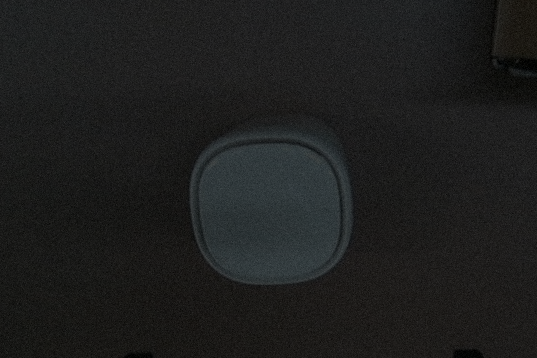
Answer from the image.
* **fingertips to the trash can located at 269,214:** 0.29 m
